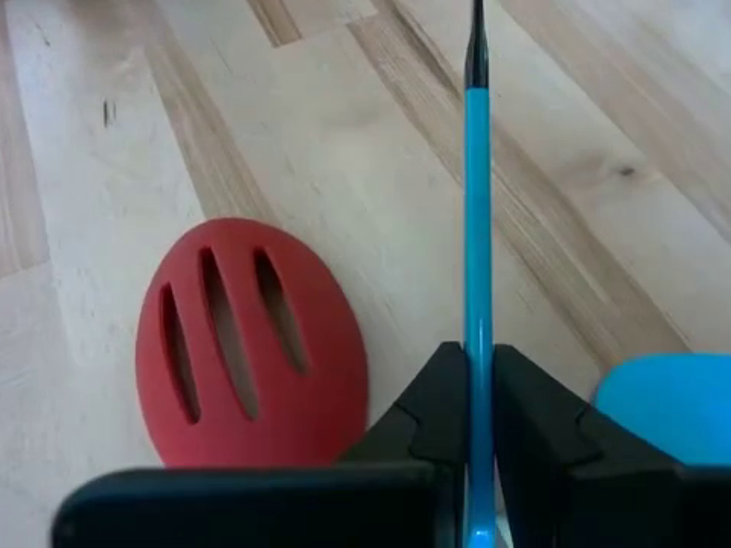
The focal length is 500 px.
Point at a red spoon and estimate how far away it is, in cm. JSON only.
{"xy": [253, 367], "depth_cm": 11.3}
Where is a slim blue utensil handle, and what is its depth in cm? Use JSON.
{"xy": [480, 458], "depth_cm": 9.3}
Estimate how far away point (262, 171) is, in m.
0.155
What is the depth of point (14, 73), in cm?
17.7
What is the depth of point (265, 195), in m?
0.150
